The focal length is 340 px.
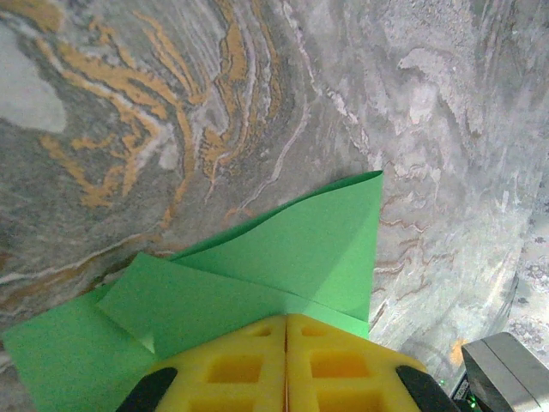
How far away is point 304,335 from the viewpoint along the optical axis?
7.7cm

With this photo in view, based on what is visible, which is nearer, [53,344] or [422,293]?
[53,344]

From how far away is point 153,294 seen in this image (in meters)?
0.061

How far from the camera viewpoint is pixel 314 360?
2.76 inches

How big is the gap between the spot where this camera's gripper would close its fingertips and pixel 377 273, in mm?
59

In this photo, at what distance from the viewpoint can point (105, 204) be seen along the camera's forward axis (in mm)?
53

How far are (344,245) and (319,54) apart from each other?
55 millimetres

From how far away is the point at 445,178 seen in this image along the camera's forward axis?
169 mm

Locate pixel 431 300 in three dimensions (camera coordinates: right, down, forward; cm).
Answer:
(9.5, 5.8, 20.7)

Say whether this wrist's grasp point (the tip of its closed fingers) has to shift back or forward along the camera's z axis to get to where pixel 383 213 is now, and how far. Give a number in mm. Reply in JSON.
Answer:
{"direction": "forward", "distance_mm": 33}

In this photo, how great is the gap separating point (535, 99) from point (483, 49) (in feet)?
0.609

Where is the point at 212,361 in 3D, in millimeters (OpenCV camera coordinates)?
(-13, 31, 67)

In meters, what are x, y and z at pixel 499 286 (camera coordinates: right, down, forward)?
(0.284, 0.102, 0.428)

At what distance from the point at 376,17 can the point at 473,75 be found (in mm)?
100

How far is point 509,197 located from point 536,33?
0.478 ft

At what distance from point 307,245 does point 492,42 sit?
0.534 ft

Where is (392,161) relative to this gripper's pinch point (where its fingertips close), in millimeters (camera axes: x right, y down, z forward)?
(40, -51, 29)

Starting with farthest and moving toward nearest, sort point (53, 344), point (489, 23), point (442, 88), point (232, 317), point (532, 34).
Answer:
point (532, 34) → point (489, 23) → point (442, 88) → point (232, 317) → point (53, 344)

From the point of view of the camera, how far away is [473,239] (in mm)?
251

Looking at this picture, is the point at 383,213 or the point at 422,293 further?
the point at 422,293

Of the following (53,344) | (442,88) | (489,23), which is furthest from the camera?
(489,23)

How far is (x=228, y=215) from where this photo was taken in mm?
72

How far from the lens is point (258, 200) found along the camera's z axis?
77 millimetres

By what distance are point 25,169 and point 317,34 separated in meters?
0.065

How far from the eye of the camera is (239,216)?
0.244 ft

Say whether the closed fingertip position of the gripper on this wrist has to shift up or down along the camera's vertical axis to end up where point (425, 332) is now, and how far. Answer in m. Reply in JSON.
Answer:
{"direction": "down", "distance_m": 0.045}

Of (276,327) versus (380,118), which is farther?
(380,118)
